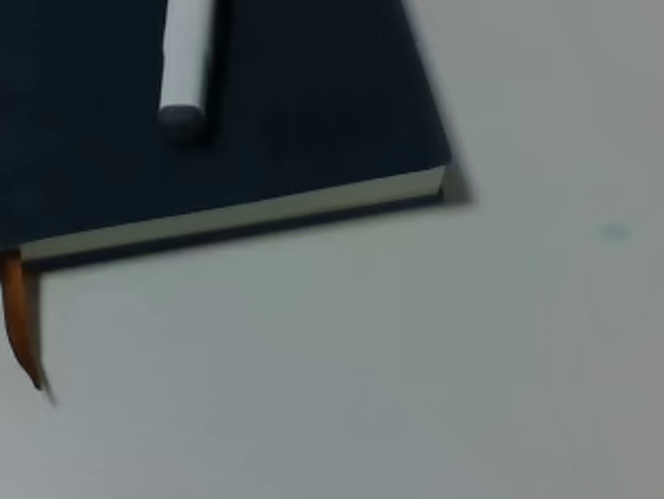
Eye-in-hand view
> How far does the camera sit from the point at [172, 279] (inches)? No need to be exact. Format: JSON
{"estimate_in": 16}
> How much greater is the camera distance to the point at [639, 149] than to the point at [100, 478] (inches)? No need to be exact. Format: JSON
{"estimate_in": 2}
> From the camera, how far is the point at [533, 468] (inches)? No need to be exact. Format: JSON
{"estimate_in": 14}
